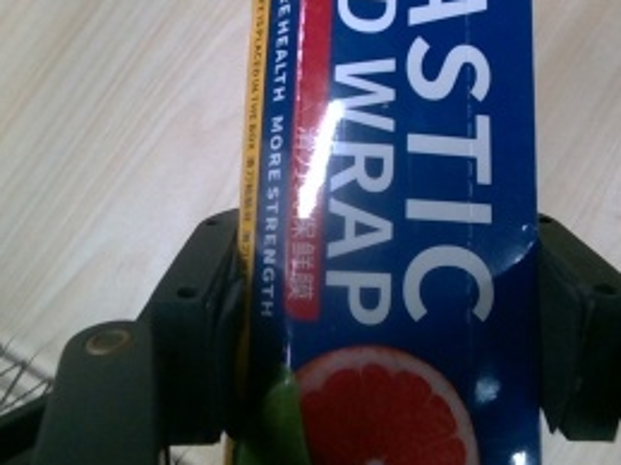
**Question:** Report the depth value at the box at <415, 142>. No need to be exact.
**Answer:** 8 cm

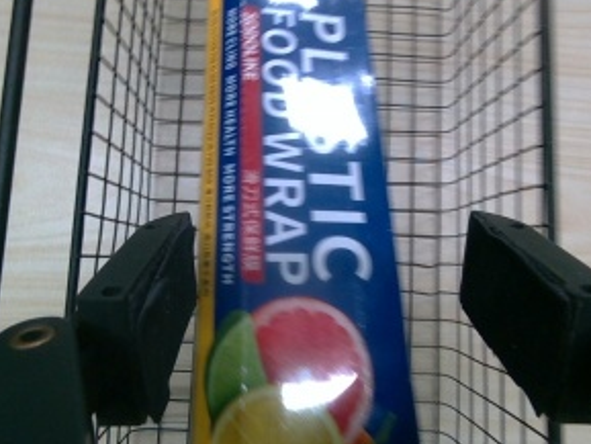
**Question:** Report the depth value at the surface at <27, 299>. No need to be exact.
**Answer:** 20 cm

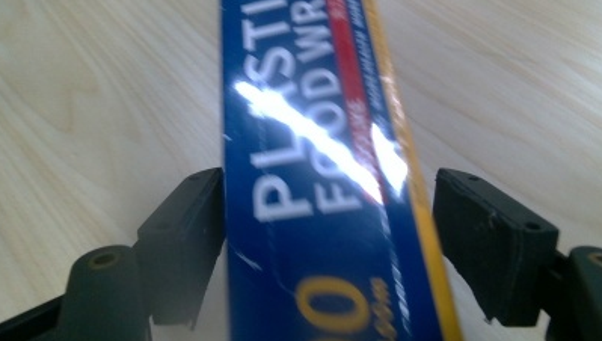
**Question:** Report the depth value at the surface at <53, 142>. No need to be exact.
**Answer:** 15 cm

